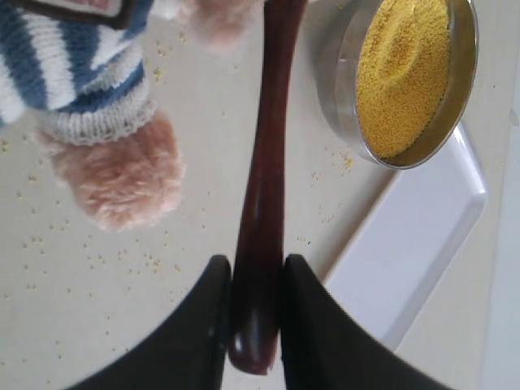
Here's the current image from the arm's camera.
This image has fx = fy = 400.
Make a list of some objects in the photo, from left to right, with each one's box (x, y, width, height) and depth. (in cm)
1. pink plush toy: [0, 0, 262, 230], 11.7 cm
2. metal bowl: [316, 0, 162, 170], 25.8 cm
3. white plastic tray: [325, 125, 163, 225], 45.7 cm
4. yellow grain: [358, 0, 92, 158], 30.8 cm

